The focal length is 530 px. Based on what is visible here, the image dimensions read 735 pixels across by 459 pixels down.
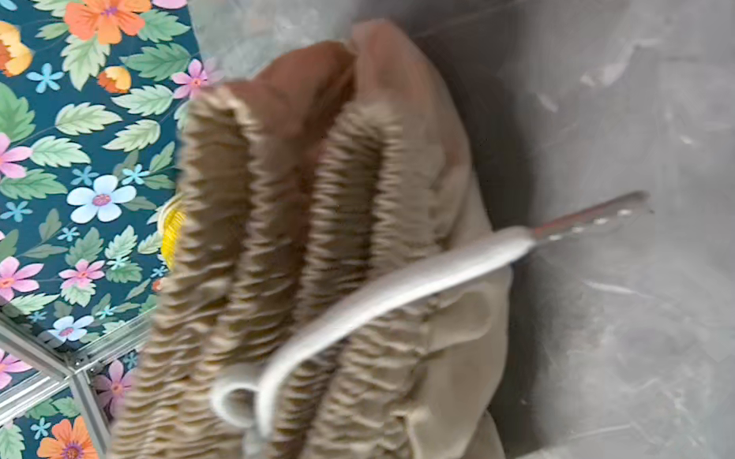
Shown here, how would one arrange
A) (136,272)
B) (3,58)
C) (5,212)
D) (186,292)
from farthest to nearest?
1. (136,272)
2. (5,212)
3. (3,58)
4. (186,292)

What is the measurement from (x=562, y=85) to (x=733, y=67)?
2.03 inches

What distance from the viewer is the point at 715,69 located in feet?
0.42

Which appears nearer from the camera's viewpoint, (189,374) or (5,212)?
(189,374)

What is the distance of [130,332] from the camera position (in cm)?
101.0

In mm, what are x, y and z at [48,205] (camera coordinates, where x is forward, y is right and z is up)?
(690, -415, 28)

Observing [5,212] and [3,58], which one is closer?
[3,58]

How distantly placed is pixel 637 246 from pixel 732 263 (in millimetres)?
29

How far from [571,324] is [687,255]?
0.07 m

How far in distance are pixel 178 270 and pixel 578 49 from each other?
0.12 meters

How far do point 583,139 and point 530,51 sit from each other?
0.102 feet

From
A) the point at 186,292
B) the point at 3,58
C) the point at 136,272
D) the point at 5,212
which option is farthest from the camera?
the point at 136,272

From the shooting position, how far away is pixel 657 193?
0.508 feet

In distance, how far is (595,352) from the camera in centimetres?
21.2

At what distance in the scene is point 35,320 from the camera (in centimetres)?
83.3

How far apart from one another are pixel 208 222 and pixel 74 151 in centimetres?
63.3

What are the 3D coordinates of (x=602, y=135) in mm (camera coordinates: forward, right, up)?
(163, 71, 26)

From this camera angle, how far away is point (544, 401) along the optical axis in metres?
0.27

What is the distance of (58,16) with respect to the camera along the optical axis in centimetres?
52.8

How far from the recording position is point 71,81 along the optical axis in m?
0.58

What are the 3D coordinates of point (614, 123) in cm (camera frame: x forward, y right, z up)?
(15.8, 7.2, 2.8)

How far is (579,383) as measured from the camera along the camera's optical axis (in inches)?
9.12

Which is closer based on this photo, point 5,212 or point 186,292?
point 186,292
